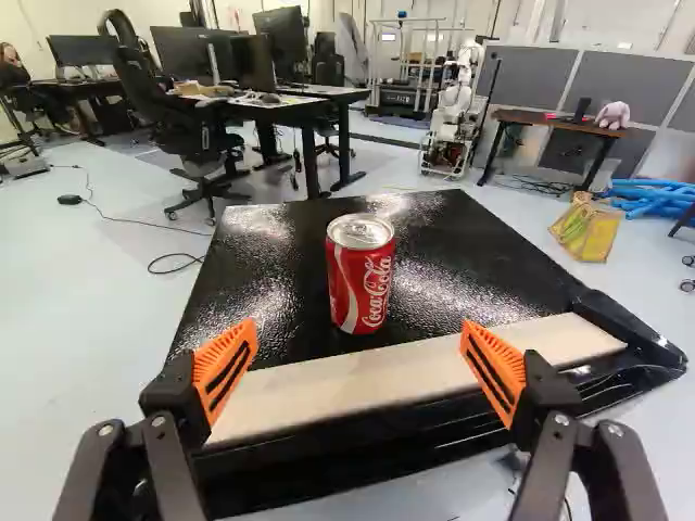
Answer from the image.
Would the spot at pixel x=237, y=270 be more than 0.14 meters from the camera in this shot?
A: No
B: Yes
B
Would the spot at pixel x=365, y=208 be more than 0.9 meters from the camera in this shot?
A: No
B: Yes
A
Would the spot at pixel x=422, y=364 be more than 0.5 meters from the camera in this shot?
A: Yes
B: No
B
